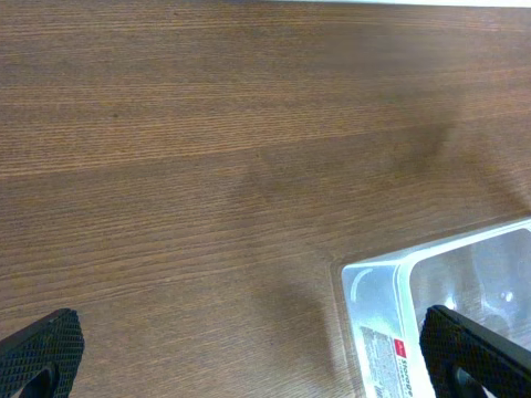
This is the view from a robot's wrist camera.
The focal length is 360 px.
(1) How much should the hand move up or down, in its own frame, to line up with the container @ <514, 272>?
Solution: down by 0.185 metres
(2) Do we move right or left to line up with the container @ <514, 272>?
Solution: right
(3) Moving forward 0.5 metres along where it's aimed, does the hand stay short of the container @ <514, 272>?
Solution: no
